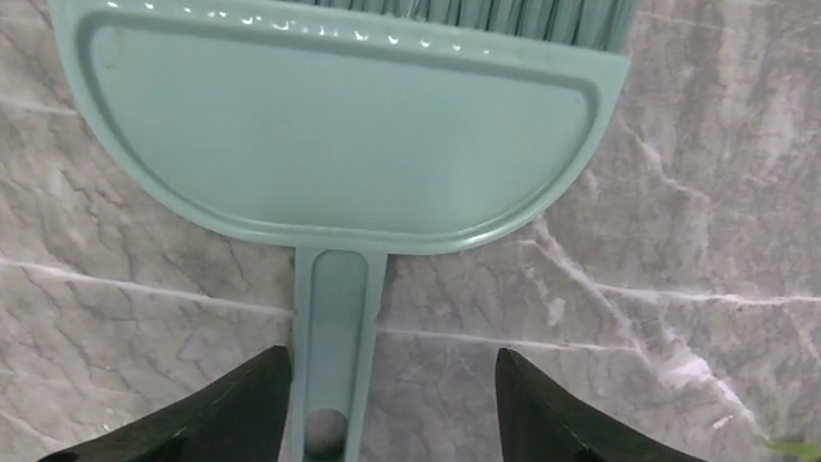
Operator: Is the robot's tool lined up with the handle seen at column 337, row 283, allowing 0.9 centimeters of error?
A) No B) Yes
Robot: A) No
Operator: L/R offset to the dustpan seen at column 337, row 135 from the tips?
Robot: Left: 1.1 centimeters
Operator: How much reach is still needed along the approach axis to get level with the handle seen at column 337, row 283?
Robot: 1.4 centimeters
